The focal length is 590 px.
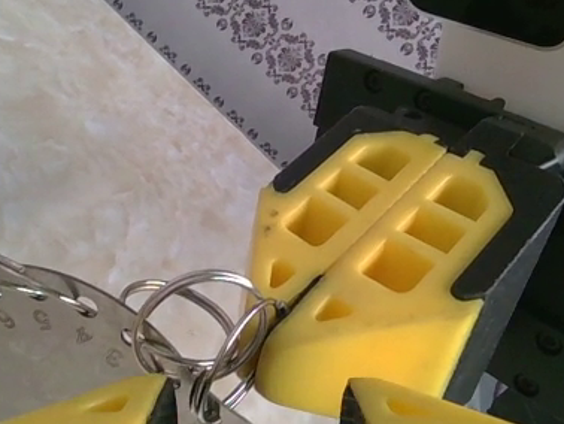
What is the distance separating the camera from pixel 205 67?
73.7cm

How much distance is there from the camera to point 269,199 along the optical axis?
125 mm

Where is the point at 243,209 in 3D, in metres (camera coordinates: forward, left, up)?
(0.569, 0.037, 0.002)

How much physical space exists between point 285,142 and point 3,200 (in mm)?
424

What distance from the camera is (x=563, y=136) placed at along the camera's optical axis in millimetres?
138

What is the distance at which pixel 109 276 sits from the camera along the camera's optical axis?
15.86 inches

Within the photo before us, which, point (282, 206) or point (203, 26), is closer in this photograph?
point (282, 206)

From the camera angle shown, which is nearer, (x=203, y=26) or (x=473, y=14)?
(x=473, y=14)

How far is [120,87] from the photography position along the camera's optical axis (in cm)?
55.5

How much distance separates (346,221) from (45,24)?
509 mm

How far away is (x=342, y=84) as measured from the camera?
16.8cm

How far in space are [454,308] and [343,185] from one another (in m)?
0.037

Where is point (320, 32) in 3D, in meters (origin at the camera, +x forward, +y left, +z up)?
(0.681, -0.044, 0.210)

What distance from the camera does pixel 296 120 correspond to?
0.735m

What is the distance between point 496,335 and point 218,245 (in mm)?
390

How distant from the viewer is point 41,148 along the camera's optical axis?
1.420 feet

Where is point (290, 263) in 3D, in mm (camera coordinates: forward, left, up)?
(114, -1, -10)

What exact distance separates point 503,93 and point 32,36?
46.8cm

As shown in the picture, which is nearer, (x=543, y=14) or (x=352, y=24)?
(x=543, y=14)

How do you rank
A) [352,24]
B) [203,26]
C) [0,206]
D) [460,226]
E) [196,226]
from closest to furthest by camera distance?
1. [460,226]
2. [0,206]
3. [196,226]
4. [352,24]
5. [203,26]

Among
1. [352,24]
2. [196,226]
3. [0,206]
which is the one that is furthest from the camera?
[352,24]

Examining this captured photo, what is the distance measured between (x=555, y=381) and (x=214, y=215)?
1.316 feet

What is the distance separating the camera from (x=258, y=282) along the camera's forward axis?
0.112m
